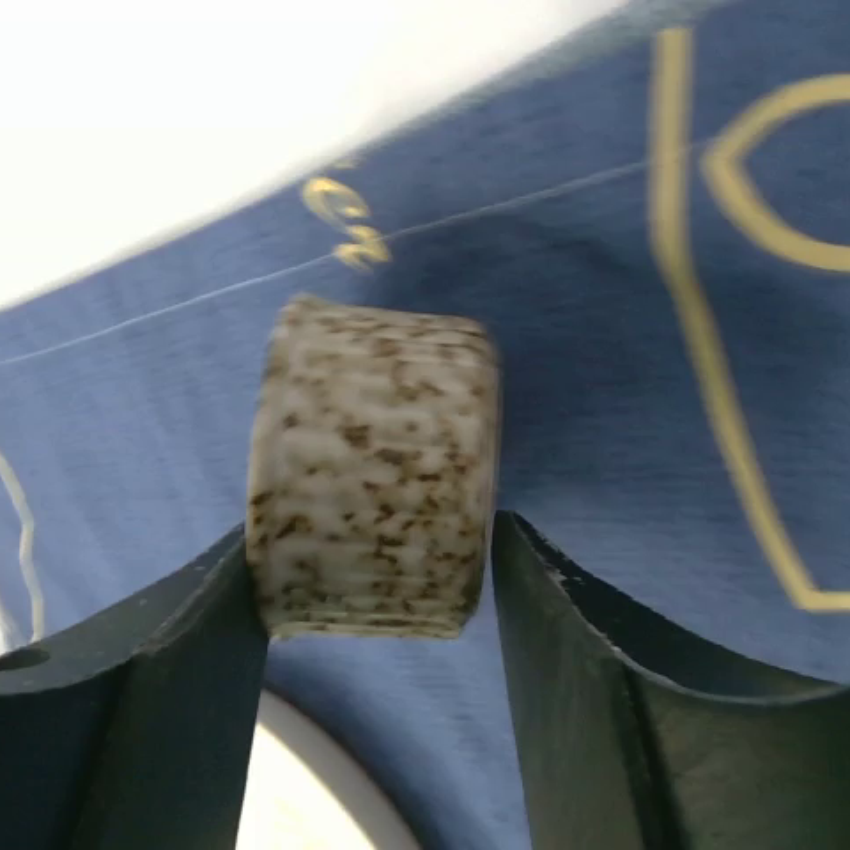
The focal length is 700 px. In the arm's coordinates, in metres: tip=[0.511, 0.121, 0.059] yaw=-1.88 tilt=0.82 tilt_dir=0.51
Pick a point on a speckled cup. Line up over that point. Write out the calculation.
Speckled cup: pixel (376, 429)
Spot straight below the gripper: (384, 524)
Offset right in the image ≈ 0.009 m
Offset up in the image ≈ 0.027 m
Image right, in the arm's axes = (cos(yaw), sin(yaw)) = (cos(-1.88), sin(-1.88)) = (-0.304, -0.953)
Image up, in the arm's axes = (-sin(yaw), cos(yaw)) = (0.953, -0.304)
Move = offset right × image right + offset up × image up = 0.009 × (-0.304, -0.953) + 0.027 × (0.953, -0.304) = (0.023, -0.017) m
Target = tip + move = (0.511, 0.121) + (0.023, -0.017) = (0.534, 0.104) m
Distance to move = √(0.023² + (-0.017)²) = 0.029 m
Lined up before the move (within 0.02 m)? 0.029 ≥ 0.02, so no
